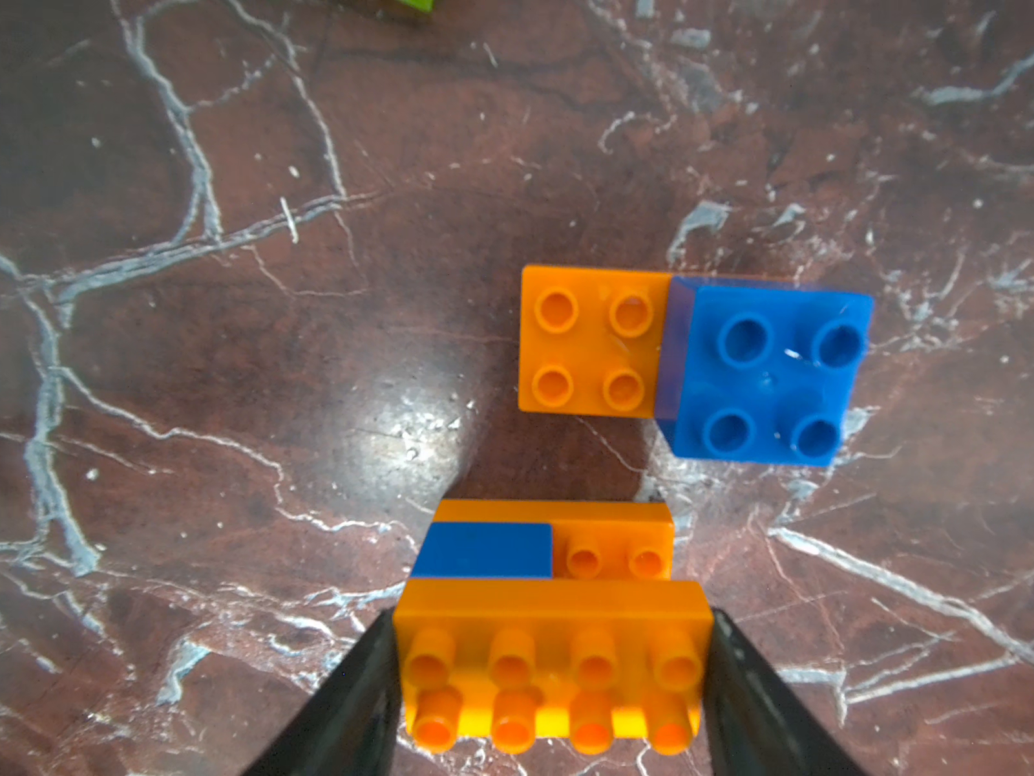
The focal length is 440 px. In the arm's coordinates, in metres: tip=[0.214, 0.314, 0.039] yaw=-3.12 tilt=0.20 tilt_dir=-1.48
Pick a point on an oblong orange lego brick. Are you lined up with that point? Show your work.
Oblong orange lego brick: pixel (613, 537)
Where the gripper would land: (552, 630)
Gap right in the picture ≈ 0.015 m
Gap up in the picture ≈ 0.009 m
Picture right, in the arm's axes = (cos(yaw), sin(yaw)) = (cos(-3.12), sin(-3.12)) = (-1.000, -0.022)
Picture up, in the arm's axes = (-sin(yaw), cos(yaw)) = (0.022, -1.000)
Move = gap right × picture right + gap up × picture up = 0.015 × (-1.000, -0.022) + 0.009 × (0.022, -1.000) = (-0.015, -0.009) m
New position = tip + move = (0.214, 0.314) + (-0.015, -0.009) = (0.199, 0.305) m
Distance to move = √((-0.015)² + (-0.009)²) = 0.017 m
Lined up (within 0.02 m)? 0.017 < 0.02, so yes
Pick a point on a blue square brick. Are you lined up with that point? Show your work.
Blue square brick: pixel (764, 346)
Where the gripper would land: (552, 630)
Gap right in the picture ≈ 0.036 m
Gap up in the picture ≈ 0.059 m
Picture right, in the arm's axes = (cos(yaw), sin(yaw)) = (cos(-3.12), sin(-3.12)) = (-1.000, -0.022)
Picture up, in the arm's axes = (-sin(yaw), cos(yaw)) = (0.022, -1.000)
Move = gap right × picture right + gap up × picture up = 0.036 × (-1.000, -0.022) + 0.059 × (0.022, -1.000) = (-0.035, -0.060) m
New position = tip + move = (0.214, 0.314) + (-0.035, -0.060) = (0.179, 0.254) m
Distance to move = √((-0.035)² + (-0.060)²) = 0.069 m
Lined up (within 0.02 m)? 0.069 ≥ 0.02, so no
